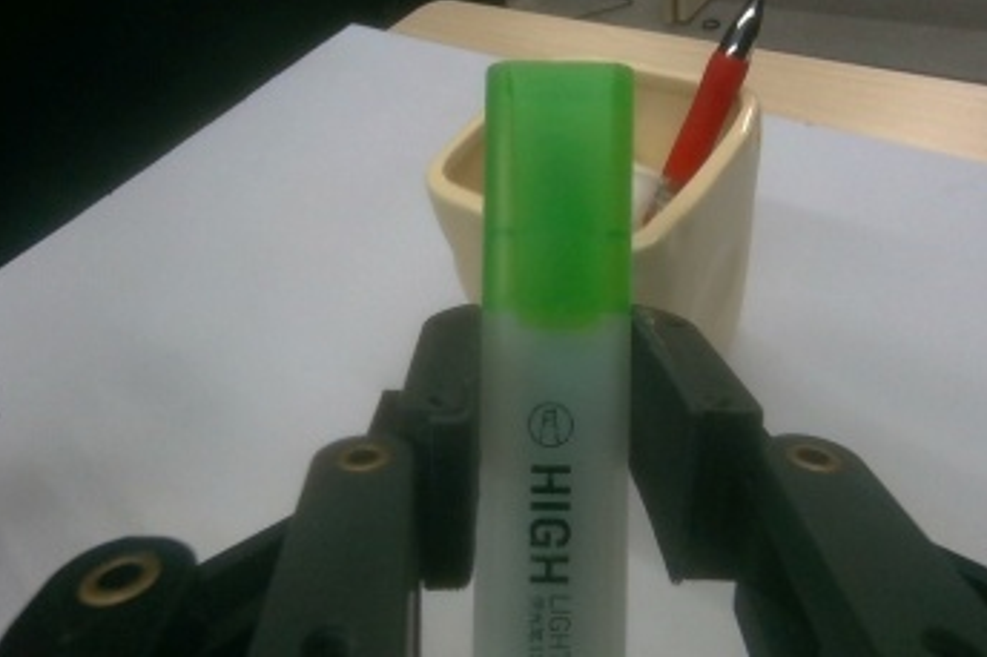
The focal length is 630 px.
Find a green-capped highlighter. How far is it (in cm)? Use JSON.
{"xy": [555, 328], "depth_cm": 7.9}
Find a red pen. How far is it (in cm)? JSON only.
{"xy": [712, 96], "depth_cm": 18.5}
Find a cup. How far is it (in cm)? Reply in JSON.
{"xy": [704, 236], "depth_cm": 17.5}
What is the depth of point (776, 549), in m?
0.061
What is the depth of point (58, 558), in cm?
26.4
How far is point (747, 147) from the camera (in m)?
0.176
